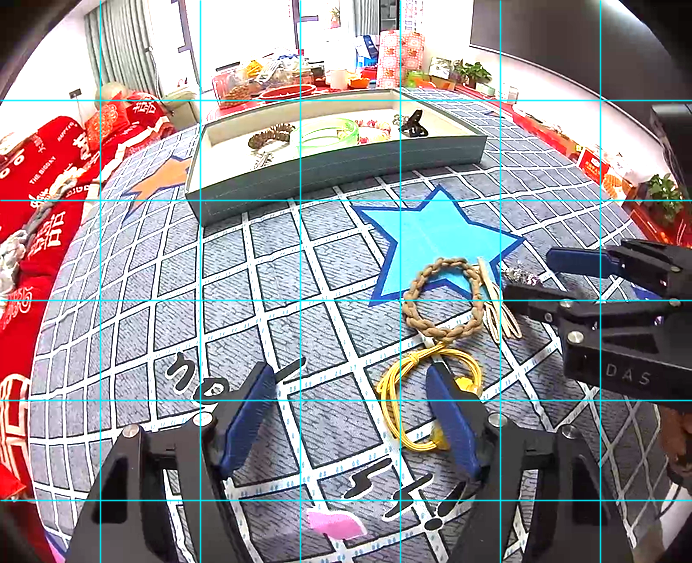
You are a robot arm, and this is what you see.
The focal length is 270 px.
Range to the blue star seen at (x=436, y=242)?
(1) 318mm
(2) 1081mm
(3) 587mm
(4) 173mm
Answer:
4
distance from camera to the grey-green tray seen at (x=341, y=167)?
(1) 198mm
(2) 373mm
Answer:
1
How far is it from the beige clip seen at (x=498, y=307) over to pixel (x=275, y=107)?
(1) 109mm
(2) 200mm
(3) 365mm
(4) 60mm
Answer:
3
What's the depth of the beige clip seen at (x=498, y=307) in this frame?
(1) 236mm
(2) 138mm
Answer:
2
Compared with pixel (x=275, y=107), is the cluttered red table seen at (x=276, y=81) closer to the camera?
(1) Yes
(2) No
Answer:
2
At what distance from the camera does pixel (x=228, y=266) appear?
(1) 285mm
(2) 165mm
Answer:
2
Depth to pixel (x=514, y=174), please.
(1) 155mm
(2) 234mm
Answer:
2
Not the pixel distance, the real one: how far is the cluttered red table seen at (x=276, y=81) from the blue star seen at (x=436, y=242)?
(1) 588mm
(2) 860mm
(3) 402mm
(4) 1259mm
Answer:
4
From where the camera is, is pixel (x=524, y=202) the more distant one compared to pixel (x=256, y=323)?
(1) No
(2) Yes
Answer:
2
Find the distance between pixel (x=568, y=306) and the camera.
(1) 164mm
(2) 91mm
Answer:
2
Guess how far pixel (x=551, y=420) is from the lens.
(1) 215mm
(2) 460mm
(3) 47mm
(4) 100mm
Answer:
4
